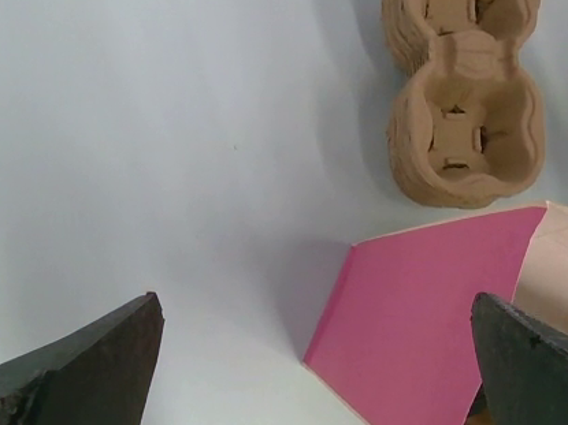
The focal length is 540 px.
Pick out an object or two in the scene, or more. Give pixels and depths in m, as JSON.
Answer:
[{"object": "pulp cup carrier", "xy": [460, 63], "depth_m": 0.388}]

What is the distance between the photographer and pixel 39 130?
0.427 meters

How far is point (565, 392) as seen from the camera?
0.088 m

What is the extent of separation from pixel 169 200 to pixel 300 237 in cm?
11.0

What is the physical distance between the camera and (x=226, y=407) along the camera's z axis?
41.7 centimetres

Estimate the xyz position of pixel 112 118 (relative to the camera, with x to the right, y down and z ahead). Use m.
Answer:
(-0.135, -0.074, 0.437)

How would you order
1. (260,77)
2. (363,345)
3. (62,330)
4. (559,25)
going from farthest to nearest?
(559,25) → (260,77) → (62,330) → (363,345)

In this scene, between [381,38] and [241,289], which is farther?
[381,38]

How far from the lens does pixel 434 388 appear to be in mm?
204

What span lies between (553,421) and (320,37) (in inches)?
16.85

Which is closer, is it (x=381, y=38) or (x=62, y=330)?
(x=62, y=330)

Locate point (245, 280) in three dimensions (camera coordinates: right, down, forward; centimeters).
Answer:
(-3.0, 5.6, 43.3)

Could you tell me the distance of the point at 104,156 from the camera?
1.414 ft

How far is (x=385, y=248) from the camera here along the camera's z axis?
354 millimetres

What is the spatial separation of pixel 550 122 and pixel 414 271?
1.003ft

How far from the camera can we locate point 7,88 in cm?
42.8

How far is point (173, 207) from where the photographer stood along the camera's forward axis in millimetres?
434

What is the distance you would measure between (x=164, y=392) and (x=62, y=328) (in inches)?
3.58
